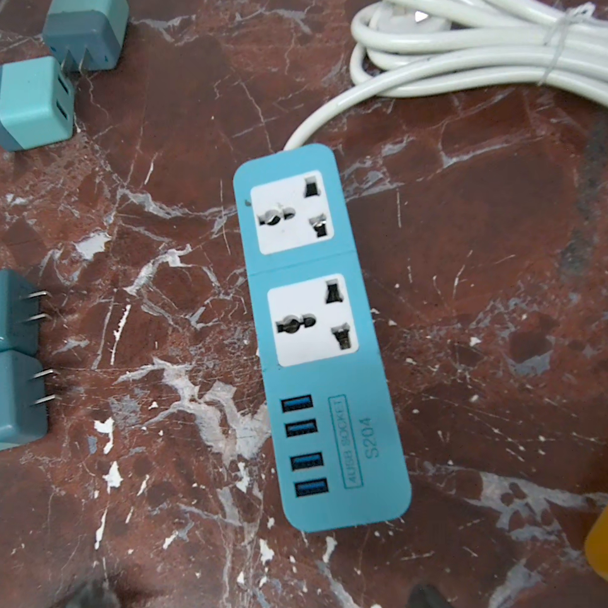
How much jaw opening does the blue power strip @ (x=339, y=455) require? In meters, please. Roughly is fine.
The blue power strip @ (x=339, y=455): about 0.05 m.

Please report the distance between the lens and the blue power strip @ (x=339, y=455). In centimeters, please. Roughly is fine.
Looks like 17 cm.

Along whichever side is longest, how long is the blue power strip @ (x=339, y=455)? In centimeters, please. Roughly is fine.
I make the blue power strip @ (x=339, y=455) about 16 cm.

